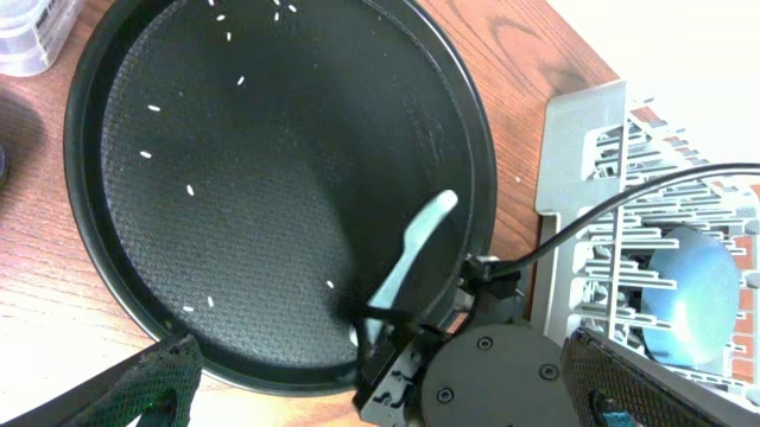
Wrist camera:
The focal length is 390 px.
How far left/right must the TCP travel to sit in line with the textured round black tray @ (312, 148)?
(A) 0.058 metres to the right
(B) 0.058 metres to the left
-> B
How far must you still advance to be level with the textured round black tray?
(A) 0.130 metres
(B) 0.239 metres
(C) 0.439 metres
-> B
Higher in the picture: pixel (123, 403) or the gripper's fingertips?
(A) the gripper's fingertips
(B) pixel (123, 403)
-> A
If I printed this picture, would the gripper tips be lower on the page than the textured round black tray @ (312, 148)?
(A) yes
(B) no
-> A
